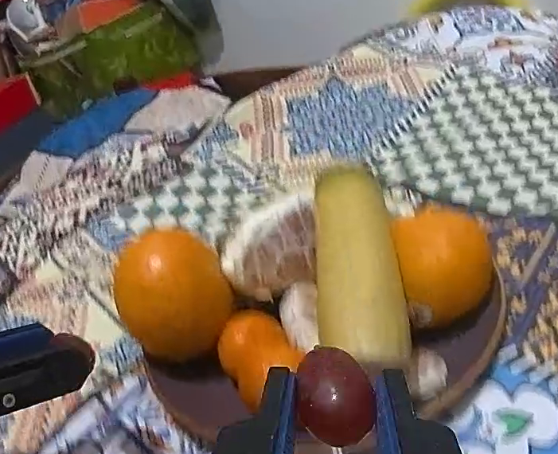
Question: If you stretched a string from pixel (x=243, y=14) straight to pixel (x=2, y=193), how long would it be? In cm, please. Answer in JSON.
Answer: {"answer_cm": 102.4}

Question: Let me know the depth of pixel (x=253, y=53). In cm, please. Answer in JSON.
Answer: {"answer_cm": 168.4}

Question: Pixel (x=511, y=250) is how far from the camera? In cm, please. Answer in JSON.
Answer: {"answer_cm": 27.1}

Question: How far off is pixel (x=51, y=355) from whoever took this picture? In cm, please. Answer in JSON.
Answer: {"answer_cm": 16.1}

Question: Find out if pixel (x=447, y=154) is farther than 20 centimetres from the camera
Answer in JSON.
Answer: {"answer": true}

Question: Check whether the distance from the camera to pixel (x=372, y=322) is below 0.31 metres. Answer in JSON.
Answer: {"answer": true}

